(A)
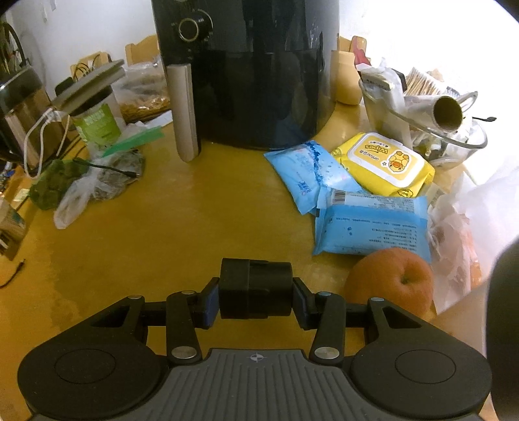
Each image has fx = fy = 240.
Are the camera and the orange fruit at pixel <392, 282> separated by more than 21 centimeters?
Nope
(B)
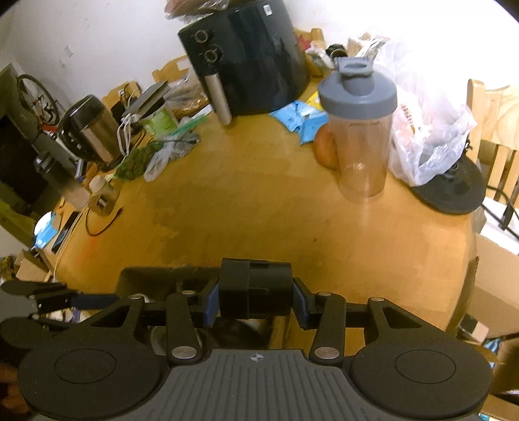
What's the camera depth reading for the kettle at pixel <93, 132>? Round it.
61 centimeters
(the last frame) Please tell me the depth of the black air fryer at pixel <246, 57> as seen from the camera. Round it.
44 centimeters
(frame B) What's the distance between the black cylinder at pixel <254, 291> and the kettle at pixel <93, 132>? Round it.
80 centimeters
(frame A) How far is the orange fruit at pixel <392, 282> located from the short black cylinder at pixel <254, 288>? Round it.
11 centimeters
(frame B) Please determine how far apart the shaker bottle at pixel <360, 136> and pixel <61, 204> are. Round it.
103 centimeters
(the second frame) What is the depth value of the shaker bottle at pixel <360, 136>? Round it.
24 centimeters
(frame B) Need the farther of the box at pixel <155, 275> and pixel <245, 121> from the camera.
Pixel <245, 121>
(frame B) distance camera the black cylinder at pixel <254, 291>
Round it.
11 centimeters
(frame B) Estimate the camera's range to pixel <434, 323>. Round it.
21 centimeters
